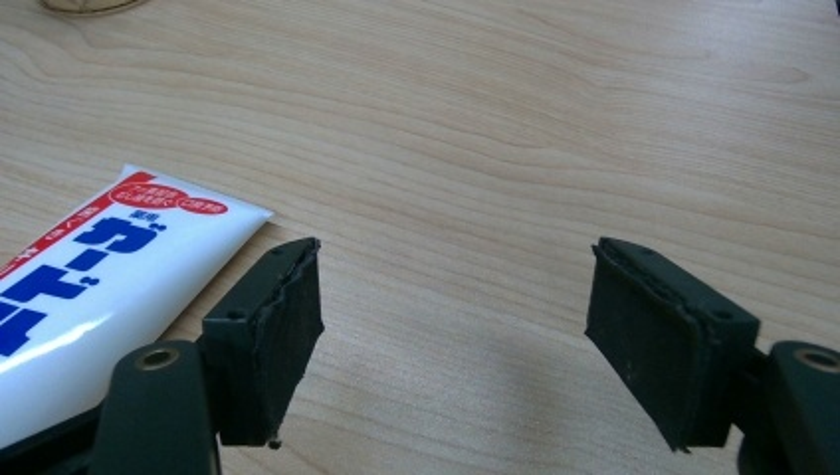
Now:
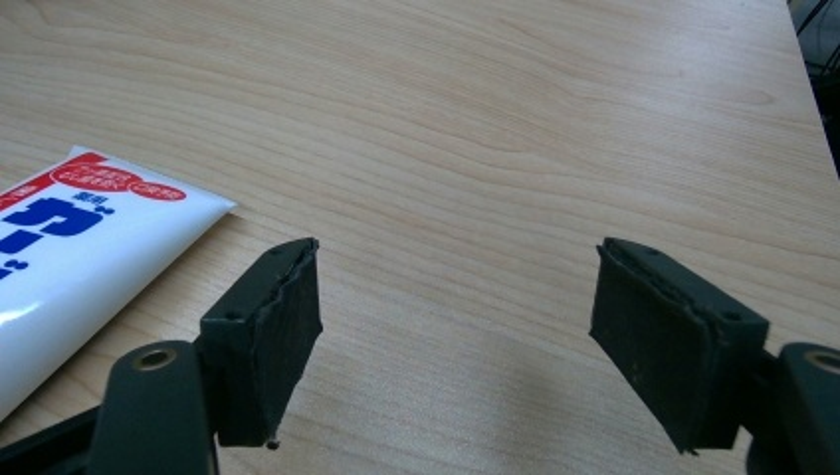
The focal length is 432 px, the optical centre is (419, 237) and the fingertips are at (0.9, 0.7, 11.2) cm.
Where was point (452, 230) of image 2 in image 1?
[476, 229]
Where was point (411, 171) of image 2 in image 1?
[434, 172]
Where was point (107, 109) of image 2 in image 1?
[150, 127]
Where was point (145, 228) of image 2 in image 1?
[193, 241]
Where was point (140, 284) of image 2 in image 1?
[193, 293]
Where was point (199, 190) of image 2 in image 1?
[238, 202]
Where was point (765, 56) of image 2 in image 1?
[800, 29]
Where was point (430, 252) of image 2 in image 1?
[456, 251]
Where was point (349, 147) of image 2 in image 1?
[375, 151]
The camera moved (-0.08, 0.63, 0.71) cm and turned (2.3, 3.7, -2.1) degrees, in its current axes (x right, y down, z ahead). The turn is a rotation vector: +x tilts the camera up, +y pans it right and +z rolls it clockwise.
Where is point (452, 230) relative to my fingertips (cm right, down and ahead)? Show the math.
In image 1: (476, 229)
Lens distortion: small
Corrected for the turn = (476, 229) rotated by (-2.3, -3.7, 2.1) degrees = (448, 248)
Disparity in y = 248 - 230 = 18 px
Pixels from centre = 248 - 237 = 11 px
Depth = (focal length · move down - pixels from centre · move ahead) / disparity = (432 · 0.63 - 11 · 0.71) / 18 = (272.16 - 7.81) / 18 = 264.35 / 18 = 14.7 cm
Right of the camera = (x - centre x) · depth / focal length = (452 - 419) · 14.7 / 432 = 1.1 cm
Down from the camera = (y - centre y) · depth / focal length = (230 - 237) · 14.7 / 432 = -0.2 cm
From the fingertips = (right, down, depth) - fingertips = (1.1, -0.2, 14.7) - (0.9, 0.7, 11.2) = (0.2, -0.9, 3.5) cm
Between the fingers? no
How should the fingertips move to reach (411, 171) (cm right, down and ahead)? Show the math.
In image 1: (434, 172)
Lens distortion: small
Corrected for the turn = (434, 172) rotated by (-2.3, -3.7, 2.1) degrees = (408, 190)
Disparity in y = 190 - 171 = 19 px
Pixels from centre = 190 - 237 = -47 px
Depth = (focal length · move down - pixels from centre · move ahead) / disparity = (432 · 0.63 - (-47) · 0.71) / 19 = (272.16 - (-33.37)) / 19 = 305.53 / 19 = 16.1 cm
Right of the camera = (x - centre x) · depth / focal length = (411 - 419) · 16.1 / 432 = -0.3 cm
Down from the camera = (y - centre y) · depth / focal length = (171 - 237) · 16.1 / 432 = -2.5 cm
From the fingertips = (right, down, depth) - fingertips = (-0.3, -2.5, 16.1) - (0.9, 0.7, 11.2) = (-1.2, -3.2, 4.9) cm
Between the fingers? no
